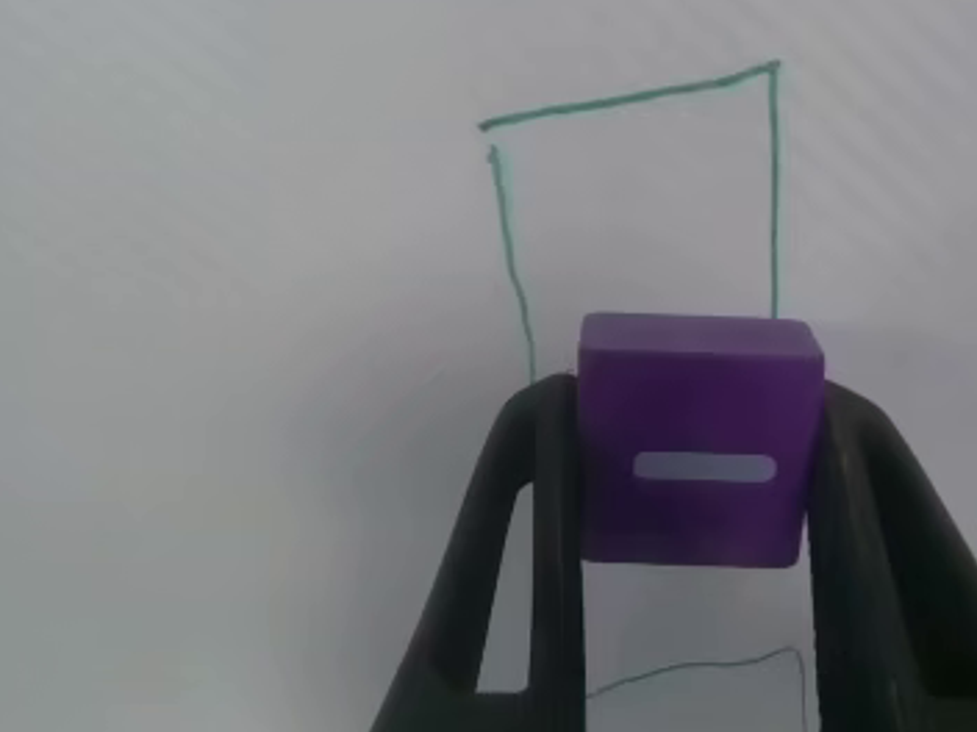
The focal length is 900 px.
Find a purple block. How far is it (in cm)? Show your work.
Location: (695, 384)
Endpoints: (695, 565), (702, 318)
Size in the image = sqrt((702 - 695)**2 + (565 - 318)**2) = 247 px
Real size ~ 3.3 cm
Depth = focal length * real size / size in the image = 900 * 3.3 / 247 = 12.0 cm
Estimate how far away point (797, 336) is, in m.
0.114
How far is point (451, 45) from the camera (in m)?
0.135
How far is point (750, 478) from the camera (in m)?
0.115
